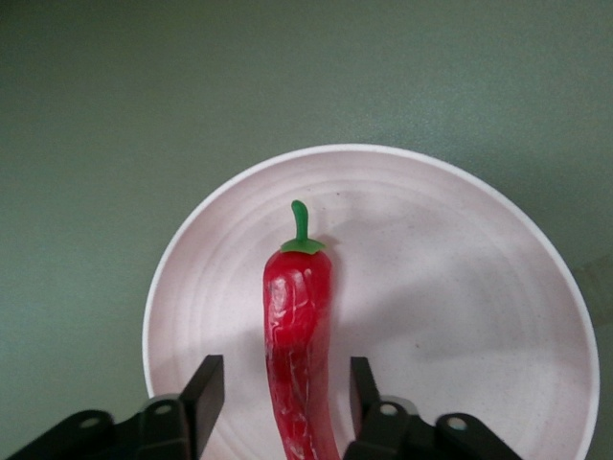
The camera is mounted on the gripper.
Operator: Please report the distance between the lens and the spot at (382, 260).
Robot: 0.173m.
Operator: Could you estimate how far the pale pink plate located at (460, 287) is from the camera?
Robot: 0.166m.
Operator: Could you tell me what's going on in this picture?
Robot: Two black gripper fingers reach in from the bottom edge around a shiny vegetable resting on a round dish, which sits on a green surface.
Operator: Depth-wise, how much farther is the spot at (348, 435) than the spot at (283, 433)?
Robot: 0.026m.
Operator: Estimate depth: the red chili pepper located at (298, 326).
Robot: 0.150m.
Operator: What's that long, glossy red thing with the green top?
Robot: A red chili pepper
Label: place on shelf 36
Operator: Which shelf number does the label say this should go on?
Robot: The label says it should go on shelf 36.
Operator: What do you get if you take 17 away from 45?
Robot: Taking 17 away from 45 leaves 28.
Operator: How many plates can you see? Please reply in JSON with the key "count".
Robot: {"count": 1}
